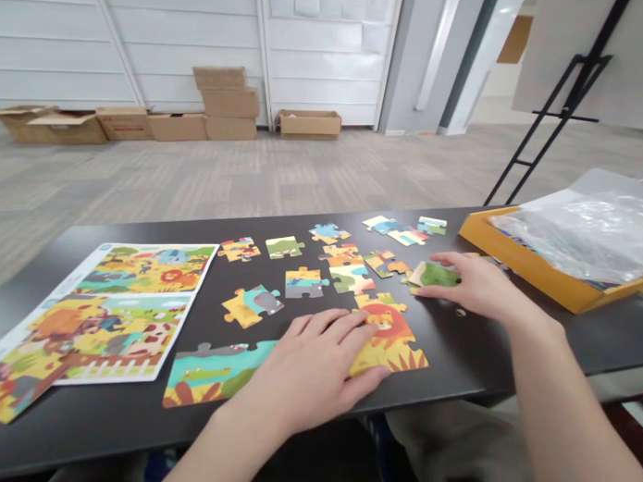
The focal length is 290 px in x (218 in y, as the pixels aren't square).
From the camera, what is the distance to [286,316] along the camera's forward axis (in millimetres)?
370

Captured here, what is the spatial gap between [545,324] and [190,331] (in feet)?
1.207

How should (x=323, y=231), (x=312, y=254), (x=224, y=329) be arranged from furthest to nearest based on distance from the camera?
(x=323, y=231)
(x=312, y=254)
(x=224, y=329)

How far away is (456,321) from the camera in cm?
37.8

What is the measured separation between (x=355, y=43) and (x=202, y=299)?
3040 mm

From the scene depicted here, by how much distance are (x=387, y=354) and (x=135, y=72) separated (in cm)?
317.0

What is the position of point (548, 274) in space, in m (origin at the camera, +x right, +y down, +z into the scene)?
(0.316, 0.059, 0.402)

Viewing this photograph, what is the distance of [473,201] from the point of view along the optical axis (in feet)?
5.790

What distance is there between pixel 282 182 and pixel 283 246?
1.508 meters

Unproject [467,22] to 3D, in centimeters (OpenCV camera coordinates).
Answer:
(117.6, -231.6, 199.3)

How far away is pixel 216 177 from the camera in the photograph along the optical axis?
193.5 centimetres

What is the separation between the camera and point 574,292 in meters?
0.369

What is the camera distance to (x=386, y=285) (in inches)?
16.36

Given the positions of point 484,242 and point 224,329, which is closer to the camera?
point 224,329

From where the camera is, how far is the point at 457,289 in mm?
355

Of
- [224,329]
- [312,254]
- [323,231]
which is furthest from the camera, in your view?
[323,231]

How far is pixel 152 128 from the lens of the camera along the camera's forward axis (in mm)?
2383

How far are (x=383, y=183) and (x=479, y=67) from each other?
1.923 metres

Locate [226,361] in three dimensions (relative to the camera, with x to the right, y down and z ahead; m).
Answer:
(-0.097, 0.162, 0.322)

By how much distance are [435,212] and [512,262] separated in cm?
131.8

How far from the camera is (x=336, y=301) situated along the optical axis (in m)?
0.392
